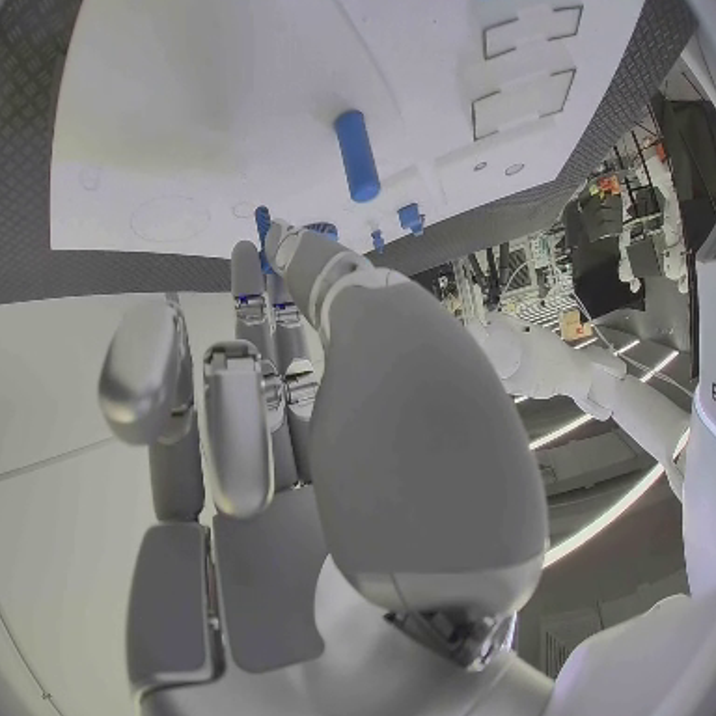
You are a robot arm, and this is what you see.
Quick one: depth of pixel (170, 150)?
~9.4 cm
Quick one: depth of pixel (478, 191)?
~25.3 cm
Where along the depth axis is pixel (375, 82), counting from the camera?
~9.7 cm
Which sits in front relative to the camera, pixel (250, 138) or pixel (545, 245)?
pixel (250, 138)
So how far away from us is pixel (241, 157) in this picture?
~12.3 cm
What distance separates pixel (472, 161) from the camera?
~18.6 cm
